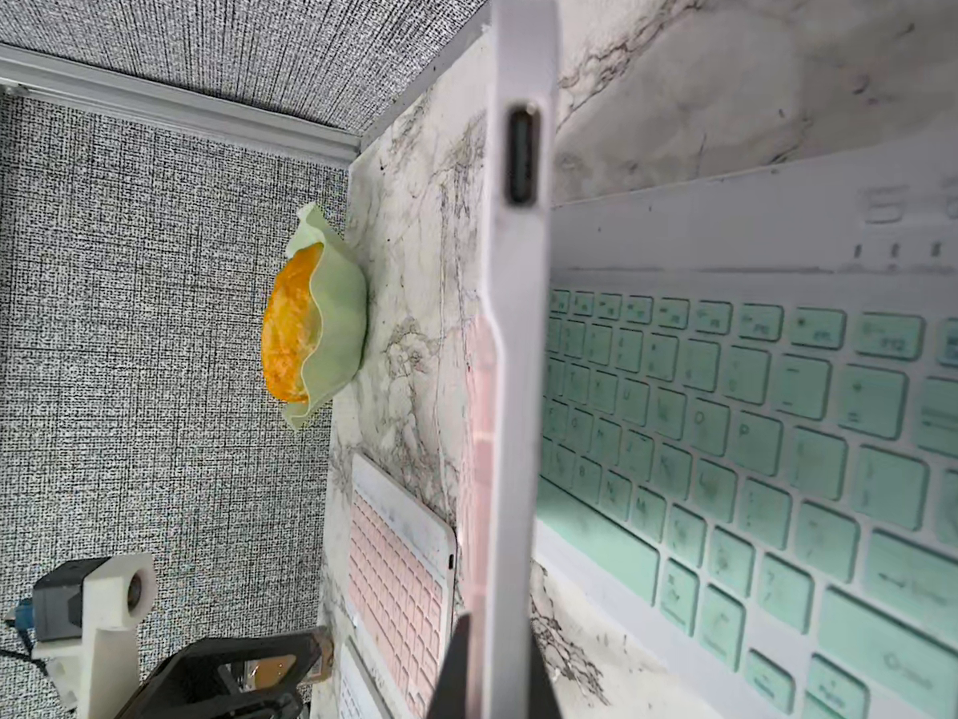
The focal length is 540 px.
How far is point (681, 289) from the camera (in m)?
0.192
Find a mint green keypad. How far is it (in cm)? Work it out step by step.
Location: (888, 477)
Opposite edges: (880, 519), (898, 456)
Span in pixels = sqrt((898 - 880)^2 + (519 - 456)^2) = 66 px
Actual span ≈ 1.5 cm
Depth = focal length * actual span / span in pixels = 540 * 1.5 / 66 = 12.3 cm
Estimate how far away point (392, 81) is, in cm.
56.4
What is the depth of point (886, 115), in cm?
13.9
